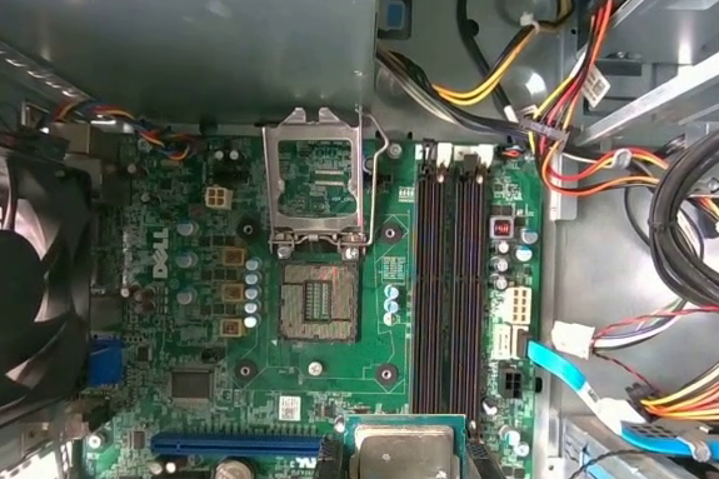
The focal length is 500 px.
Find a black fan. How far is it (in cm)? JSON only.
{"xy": [13, 303], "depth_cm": 16.6}
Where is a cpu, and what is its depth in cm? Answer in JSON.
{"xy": [405, 474], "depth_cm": 15.2}
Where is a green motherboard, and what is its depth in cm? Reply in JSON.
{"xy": [195, 340], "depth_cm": 26.1}
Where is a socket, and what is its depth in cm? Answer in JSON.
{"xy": [316, 303], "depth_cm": 25.9}
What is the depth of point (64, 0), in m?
0.141
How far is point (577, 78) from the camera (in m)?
0.220
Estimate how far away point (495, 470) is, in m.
0.130
